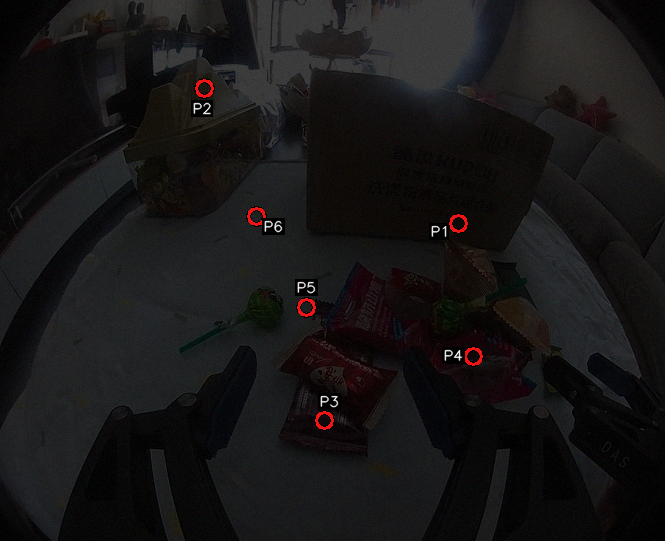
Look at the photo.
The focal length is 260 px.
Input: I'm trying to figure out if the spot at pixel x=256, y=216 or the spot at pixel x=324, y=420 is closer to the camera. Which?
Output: The spot at pixel x=324, y=420
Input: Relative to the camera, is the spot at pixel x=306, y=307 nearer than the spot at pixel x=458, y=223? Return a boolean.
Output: True
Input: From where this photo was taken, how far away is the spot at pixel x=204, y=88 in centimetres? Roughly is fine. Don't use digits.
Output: Twenty-one centimetres
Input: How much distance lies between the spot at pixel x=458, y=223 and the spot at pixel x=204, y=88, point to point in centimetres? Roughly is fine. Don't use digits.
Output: Thirty-three centimetres
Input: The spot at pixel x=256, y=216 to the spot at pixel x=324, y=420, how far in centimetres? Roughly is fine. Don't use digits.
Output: Twenty-one centimetres
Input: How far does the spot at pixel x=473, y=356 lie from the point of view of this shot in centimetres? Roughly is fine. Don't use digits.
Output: Thirteen centimetres
